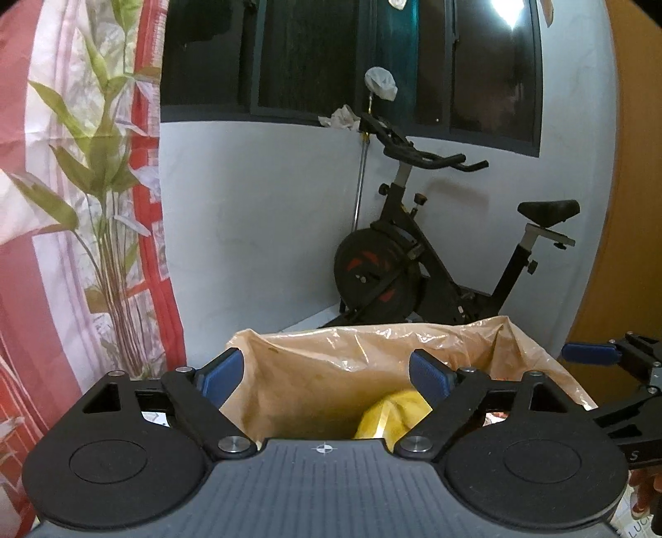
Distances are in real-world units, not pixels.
point-to-point distance the point at (418, 306)–the point at (286, 92) ... 1.18 m.
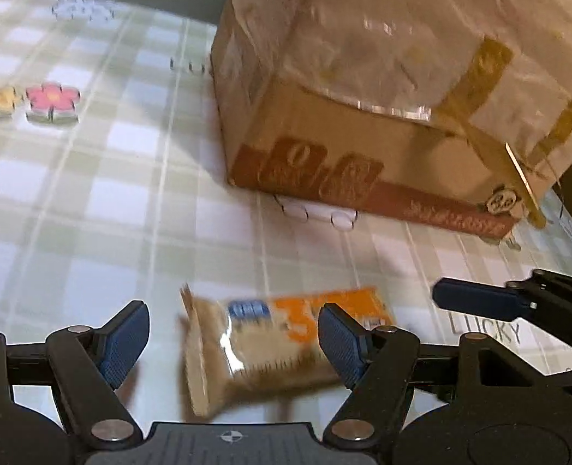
point-to-point distance the point at (529, 11)–the point at (101, 424) ... 0.26 m.
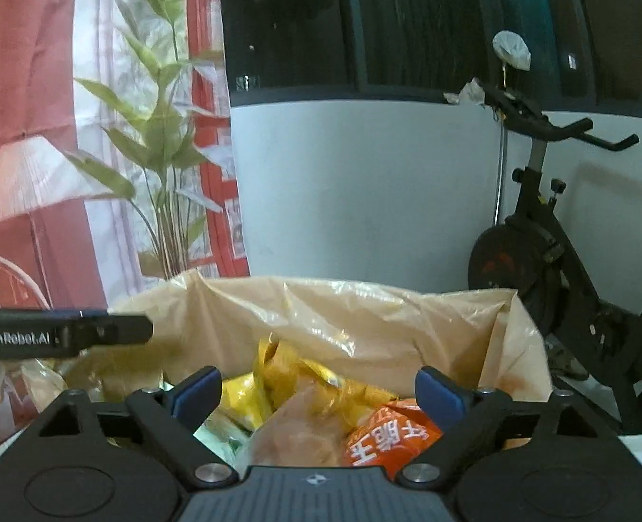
point-to-point distance the point at (410, 297)–the point at (452, 367) ... 0.06 m.
